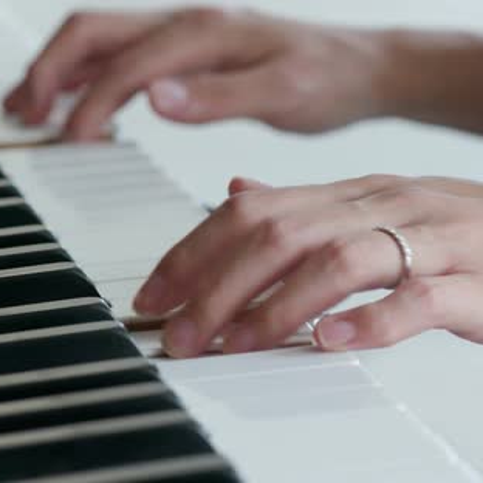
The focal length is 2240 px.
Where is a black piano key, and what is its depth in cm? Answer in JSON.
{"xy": [50, 417], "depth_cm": 67.7}
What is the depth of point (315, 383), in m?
0.752
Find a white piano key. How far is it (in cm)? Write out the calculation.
Position in the image: (214, 349)
Edges: (132, 339), (311, 342)
Size in pixels = √((311 − 132)² + (342 − 339)²) = 179 px
True size ≈ 6.4 cm
Depth = focal length × true size / size in pixels = 2240 × 6.4 / 179 = 80.1 cm
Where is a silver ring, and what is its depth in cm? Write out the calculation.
Position in the image: (401, 250)
Edges: (389, 226), (409, 277)
Size in pixels = √((409 − 389)² + (277 − 226)²) = 55 px
True size ≈ 2.0 cm
Depth = focal length × true size / size in pixels = 2240 × 2.0 / 55 = 81.5 cm
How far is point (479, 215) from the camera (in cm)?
82.3
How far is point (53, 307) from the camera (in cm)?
75.8
